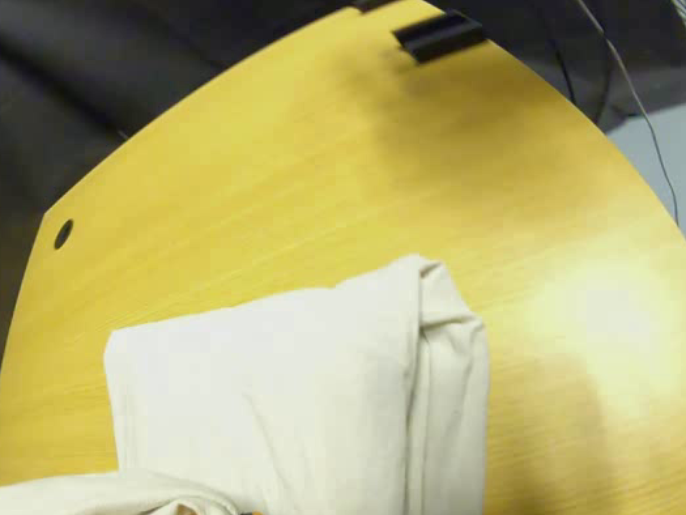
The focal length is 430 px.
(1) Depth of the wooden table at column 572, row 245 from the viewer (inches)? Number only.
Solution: 7.2
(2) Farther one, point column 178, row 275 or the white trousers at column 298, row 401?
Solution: point column 178, row 275
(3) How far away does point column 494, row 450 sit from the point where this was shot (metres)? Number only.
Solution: 0.150
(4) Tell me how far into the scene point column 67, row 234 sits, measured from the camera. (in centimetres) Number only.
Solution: 46.9
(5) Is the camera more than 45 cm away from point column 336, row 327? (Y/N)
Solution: N
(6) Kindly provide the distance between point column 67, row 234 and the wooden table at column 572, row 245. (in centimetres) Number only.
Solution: 55.3
